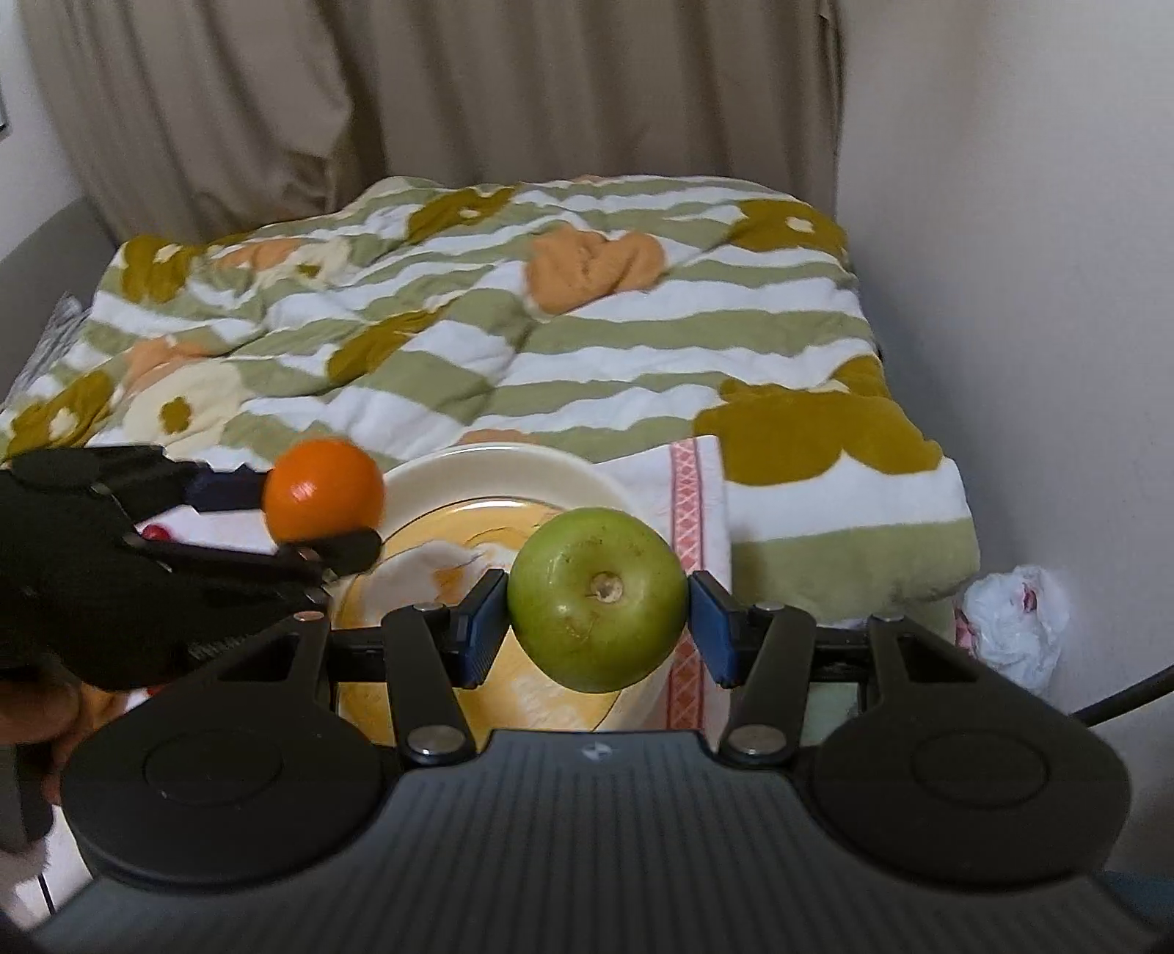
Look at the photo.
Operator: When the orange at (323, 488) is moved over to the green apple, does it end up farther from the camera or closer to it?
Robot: closer
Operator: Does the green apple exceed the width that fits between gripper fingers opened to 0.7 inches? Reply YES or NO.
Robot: YES
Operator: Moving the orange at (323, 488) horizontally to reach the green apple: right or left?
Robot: right
